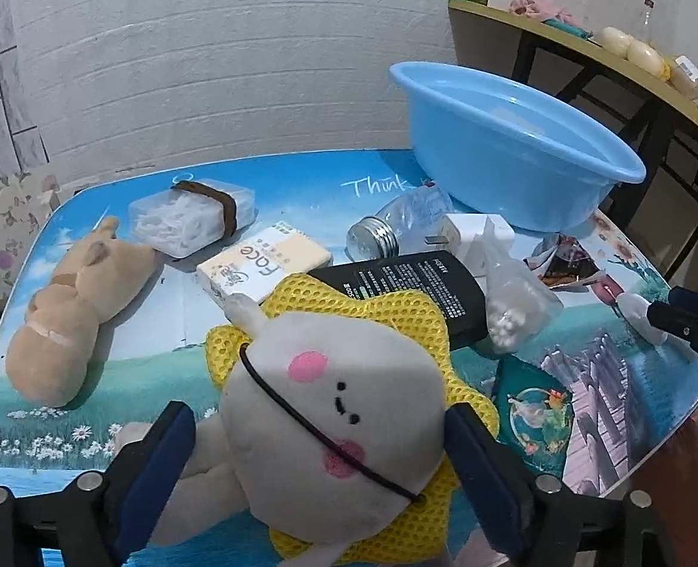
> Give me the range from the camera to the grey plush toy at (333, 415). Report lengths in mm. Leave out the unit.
96
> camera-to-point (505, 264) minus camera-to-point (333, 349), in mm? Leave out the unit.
74
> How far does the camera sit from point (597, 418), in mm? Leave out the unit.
165
